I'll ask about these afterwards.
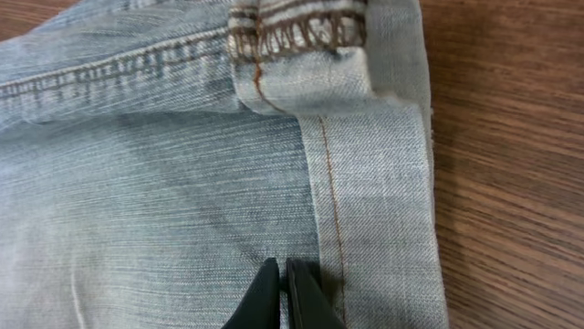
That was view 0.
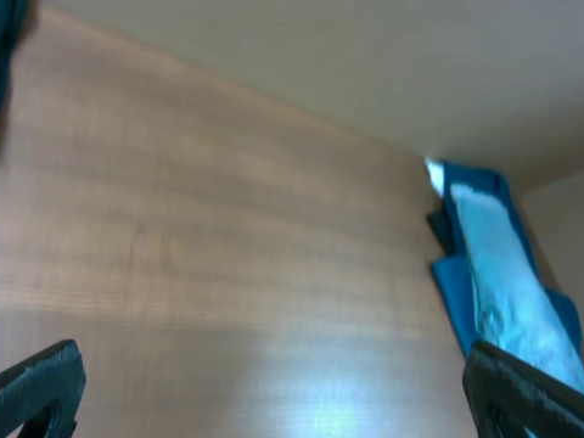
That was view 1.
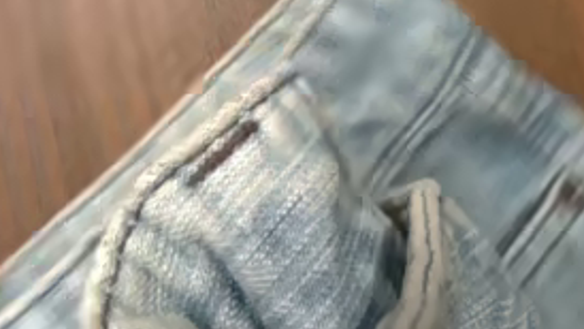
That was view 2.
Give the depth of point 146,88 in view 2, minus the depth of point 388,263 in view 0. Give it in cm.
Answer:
9.4 centimeters.
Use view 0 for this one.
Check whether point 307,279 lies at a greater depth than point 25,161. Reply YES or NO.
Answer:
NO.
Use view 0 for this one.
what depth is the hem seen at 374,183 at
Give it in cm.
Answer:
About 9.5 centimeters.
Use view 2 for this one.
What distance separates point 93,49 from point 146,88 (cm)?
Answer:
About 1.6 centimeters.
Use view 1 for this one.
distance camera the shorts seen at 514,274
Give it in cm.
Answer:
About 70.8 centimeters.
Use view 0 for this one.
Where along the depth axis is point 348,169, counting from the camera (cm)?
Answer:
About 9.7 centimeters.
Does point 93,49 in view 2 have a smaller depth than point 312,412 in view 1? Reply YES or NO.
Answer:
YES.
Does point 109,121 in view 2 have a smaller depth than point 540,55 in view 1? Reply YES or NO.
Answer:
YES.
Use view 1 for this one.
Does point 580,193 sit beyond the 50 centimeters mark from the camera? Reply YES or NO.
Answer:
YES.
